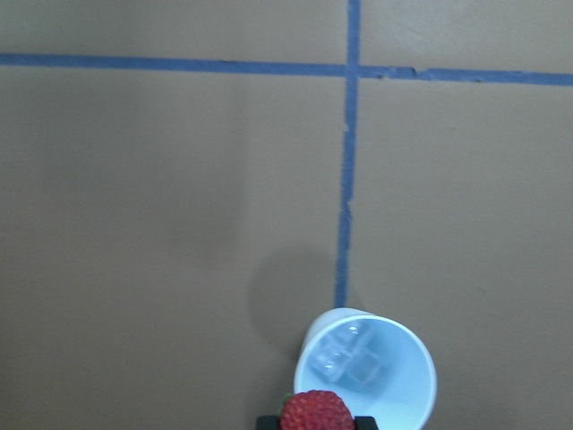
Q1. Find the distance between the spot at pixel x=405, y=69 and the camera. (in mm)
A1. 316 mm.

Q2. Is the spot at pixel x=559, y=116 more than 700 mm from where the picture was taken?
A2. No.

Q3. Checking: how far is the spot at pixel x=149, y=410 from my camera right now in mm?
A3. 306 mm.

